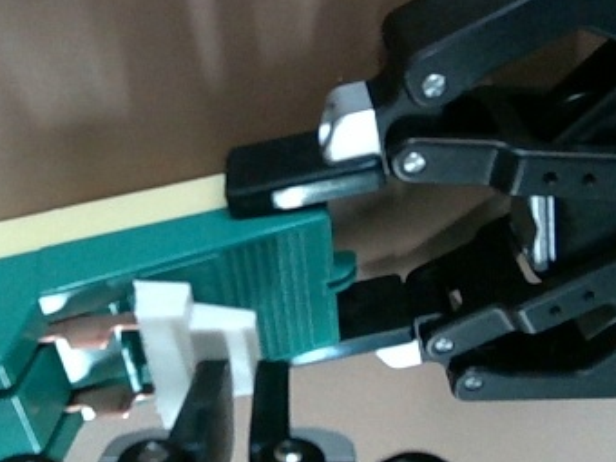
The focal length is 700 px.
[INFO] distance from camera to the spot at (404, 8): 153 mm
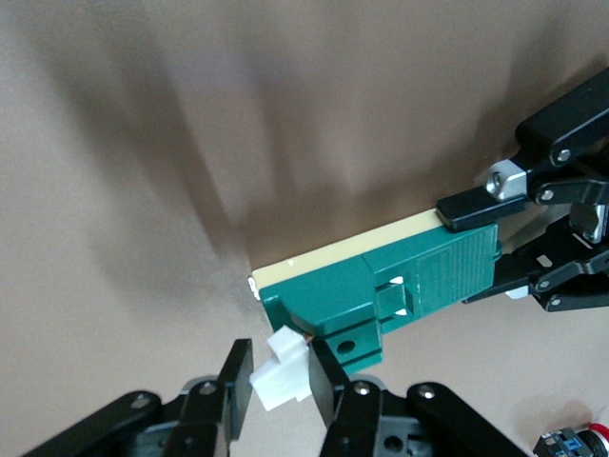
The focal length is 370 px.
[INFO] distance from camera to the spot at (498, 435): 94 mm
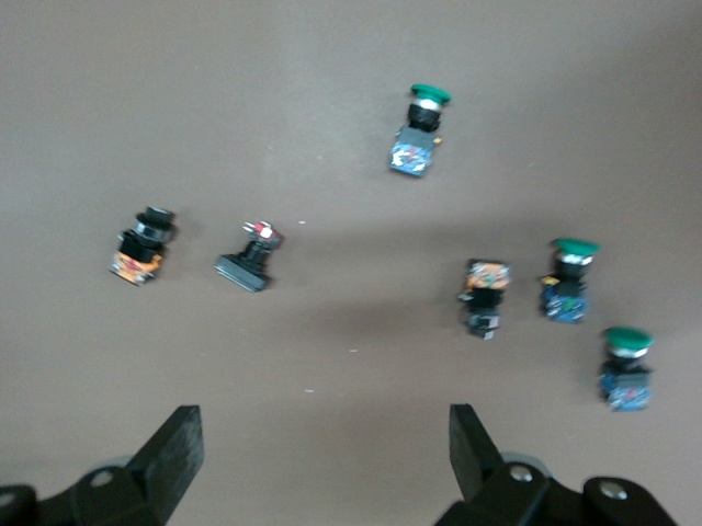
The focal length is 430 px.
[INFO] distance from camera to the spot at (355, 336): 447 mm
